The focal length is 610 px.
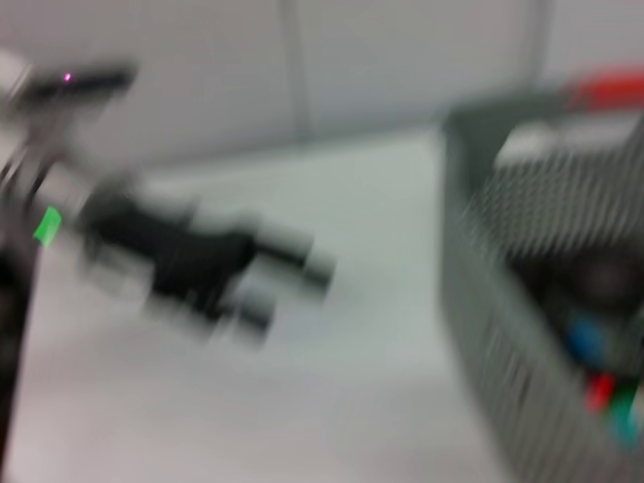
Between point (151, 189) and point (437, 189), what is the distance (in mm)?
341

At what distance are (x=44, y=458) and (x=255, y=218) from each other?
0.316 meters

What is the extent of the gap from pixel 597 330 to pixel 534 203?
0.117 m

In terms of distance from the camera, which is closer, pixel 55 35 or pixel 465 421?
pixel 465 421

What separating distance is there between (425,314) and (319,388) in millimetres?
123

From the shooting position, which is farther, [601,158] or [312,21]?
[312,21]

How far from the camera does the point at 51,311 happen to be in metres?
0.581

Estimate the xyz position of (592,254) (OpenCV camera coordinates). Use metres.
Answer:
(0.229, 0.009, 0.534)

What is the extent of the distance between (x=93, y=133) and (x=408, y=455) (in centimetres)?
53.1

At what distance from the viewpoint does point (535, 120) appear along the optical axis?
45.9 centimetres

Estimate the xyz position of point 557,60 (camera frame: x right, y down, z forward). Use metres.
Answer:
(0.283, -0.225, 0.759)

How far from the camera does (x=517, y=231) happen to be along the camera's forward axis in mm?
532

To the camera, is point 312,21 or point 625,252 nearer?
point 625,252

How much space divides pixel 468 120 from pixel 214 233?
0.200 metres

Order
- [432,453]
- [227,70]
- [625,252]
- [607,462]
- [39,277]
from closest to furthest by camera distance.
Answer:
[607,462] → [432,453] → [625,252] → [39,277] → [227,70]

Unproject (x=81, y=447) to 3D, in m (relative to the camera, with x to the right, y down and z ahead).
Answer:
(-0.186, 0.154, 0.465)

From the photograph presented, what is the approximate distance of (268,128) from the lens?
79.0 cm

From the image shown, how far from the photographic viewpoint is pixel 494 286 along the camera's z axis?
13.47 inches

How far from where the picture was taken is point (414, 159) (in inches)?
29.85

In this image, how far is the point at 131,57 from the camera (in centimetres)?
69.4

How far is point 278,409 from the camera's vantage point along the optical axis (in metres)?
0.482

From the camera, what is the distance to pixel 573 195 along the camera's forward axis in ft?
1.688

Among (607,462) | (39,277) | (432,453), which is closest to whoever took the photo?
(607,462)
